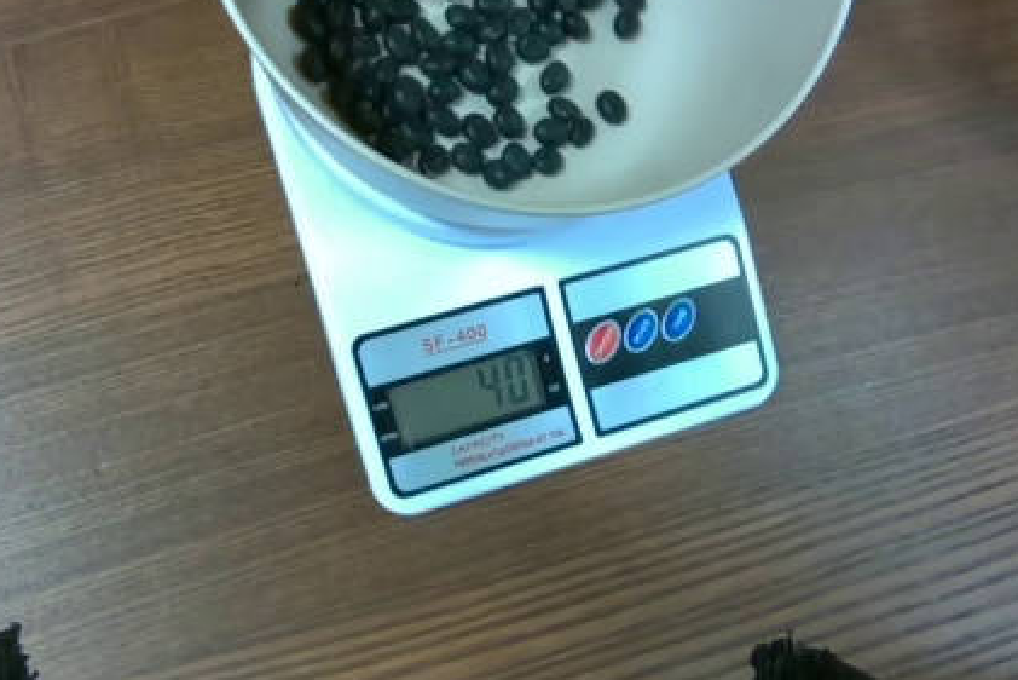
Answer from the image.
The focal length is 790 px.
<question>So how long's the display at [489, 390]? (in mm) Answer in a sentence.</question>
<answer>End to end, the display at [489, 390] spans about 51 mm.</answer>
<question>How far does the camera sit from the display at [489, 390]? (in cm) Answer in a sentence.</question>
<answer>In camera coordinates, the display at [489, 390] has a depth of 26.4 cm.</answer>
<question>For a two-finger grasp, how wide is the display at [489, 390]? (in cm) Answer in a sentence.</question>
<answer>In reality, the display at [489, 390] is 1.9 cm wide.</answer>
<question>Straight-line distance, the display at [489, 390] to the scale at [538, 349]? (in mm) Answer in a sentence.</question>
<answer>The real-world distance between the display at [489, 390] and the scale at [538, 349] is approximately 22 mm.</answer>
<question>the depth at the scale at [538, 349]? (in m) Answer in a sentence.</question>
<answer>The camera is separated from the scale at [538, 349] by 0.266 m.</answer>
